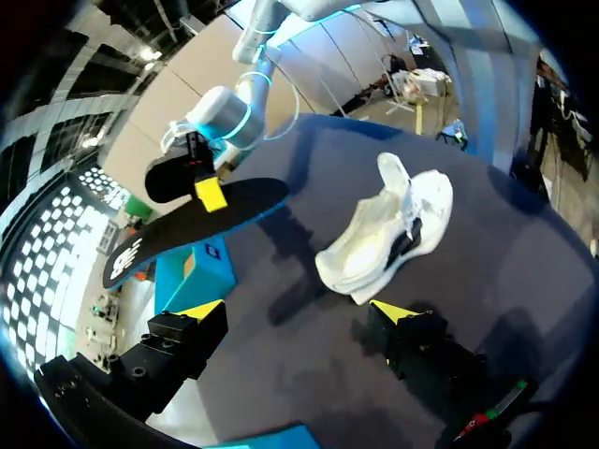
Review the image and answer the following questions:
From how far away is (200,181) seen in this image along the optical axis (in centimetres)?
19.8

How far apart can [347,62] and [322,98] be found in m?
0.64

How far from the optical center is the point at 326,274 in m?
0.27

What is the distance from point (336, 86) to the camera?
1.92 m

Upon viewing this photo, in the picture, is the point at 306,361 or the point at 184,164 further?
the point at 306,361

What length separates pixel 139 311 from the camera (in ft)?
10.89

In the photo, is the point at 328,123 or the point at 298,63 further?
the point at 298,63

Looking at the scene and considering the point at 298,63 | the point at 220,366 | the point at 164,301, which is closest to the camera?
the point at 220,366

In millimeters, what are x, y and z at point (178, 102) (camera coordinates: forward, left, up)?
(1523, 1294, 1375)

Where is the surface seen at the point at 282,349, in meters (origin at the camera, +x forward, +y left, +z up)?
(0.352, 0.032, -0.247)

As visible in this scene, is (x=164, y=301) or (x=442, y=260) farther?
(x=164, y=301)

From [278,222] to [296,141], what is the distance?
39.9 cm

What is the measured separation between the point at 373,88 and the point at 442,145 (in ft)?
8.12

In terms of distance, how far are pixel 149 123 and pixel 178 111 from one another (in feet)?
1.32

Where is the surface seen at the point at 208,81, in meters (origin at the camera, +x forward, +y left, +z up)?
(1.478, 0.932, 1.537)

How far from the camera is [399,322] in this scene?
2.95 inches

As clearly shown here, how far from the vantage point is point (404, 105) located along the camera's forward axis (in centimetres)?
162.8

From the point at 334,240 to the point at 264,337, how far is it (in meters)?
0.27

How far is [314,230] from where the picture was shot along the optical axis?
46.6 centimetres

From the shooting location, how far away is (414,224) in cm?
26.2

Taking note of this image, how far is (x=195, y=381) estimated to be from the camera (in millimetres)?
425

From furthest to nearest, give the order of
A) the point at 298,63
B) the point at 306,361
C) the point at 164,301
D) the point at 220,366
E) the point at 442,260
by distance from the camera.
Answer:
the point at 298,63 > the point at 164,301 > the point at 220,366 > the point at 306,361 > the point at 442,260

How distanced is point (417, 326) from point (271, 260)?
45.0cm
